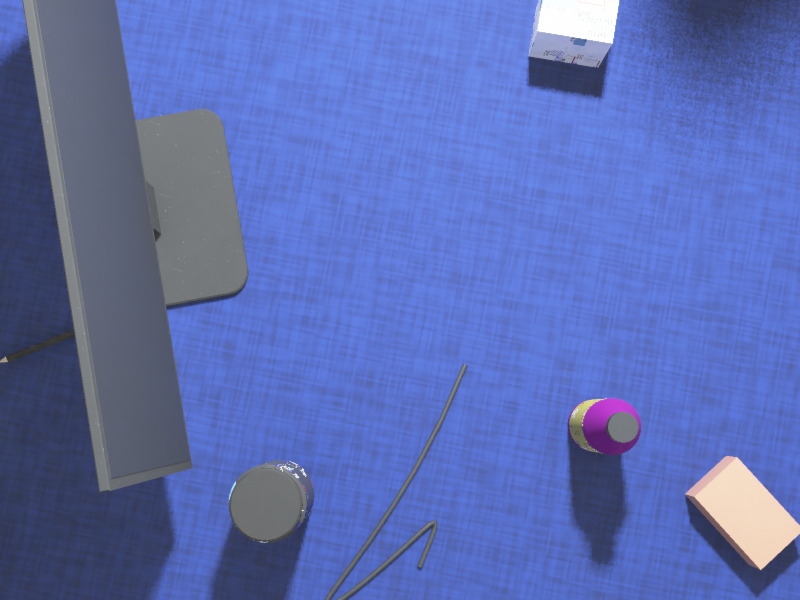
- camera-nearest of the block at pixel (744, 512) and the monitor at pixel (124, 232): the monitor
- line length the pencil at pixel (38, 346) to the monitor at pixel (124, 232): 1.0ft
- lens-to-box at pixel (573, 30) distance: 4.3ft
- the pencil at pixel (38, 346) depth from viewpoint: 4.5ft
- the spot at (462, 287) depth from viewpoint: 4.5ft
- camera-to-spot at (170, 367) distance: 4.0ft
